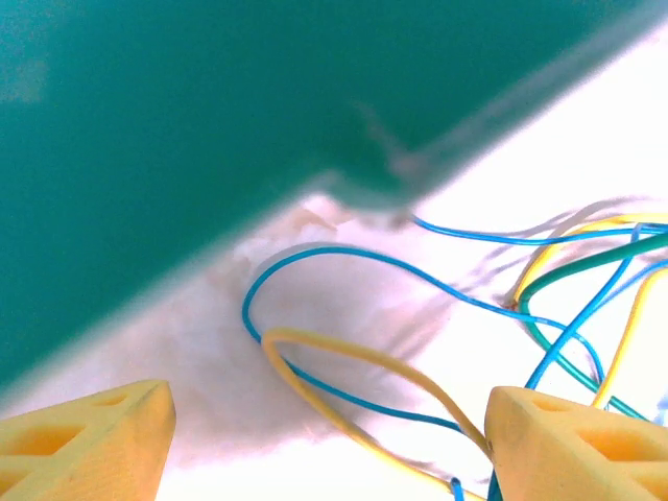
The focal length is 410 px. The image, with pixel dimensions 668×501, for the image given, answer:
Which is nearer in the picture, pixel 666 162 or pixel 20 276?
pixel 20 276

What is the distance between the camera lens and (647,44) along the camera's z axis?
13.5cm

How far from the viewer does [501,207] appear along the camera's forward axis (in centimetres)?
12.8

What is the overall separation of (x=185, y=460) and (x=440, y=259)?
94mm

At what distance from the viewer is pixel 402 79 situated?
4.87 inches

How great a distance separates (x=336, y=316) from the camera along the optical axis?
12.0 cm

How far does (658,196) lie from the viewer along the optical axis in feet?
0.45

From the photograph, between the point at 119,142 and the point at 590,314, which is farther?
the point at 590,314

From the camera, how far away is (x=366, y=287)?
4.79 inches

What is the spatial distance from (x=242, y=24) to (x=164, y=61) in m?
0.02

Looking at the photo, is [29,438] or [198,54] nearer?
[29,438]

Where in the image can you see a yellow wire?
(362, 354)

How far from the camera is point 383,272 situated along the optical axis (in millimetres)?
122

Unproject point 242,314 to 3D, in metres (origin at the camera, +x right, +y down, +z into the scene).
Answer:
(-0.024, 0.017, 0.117)

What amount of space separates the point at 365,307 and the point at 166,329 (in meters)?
0.06

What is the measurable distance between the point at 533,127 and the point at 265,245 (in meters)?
0.09

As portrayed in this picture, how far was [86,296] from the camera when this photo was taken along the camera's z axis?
11.1 cm

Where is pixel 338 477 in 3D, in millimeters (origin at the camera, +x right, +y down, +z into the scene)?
(3, 66, 120)
